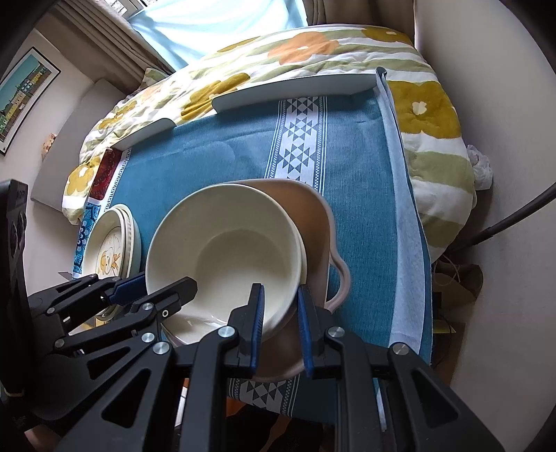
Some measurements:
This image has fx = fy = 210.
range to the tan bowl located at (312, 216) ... 14.1 centimetres
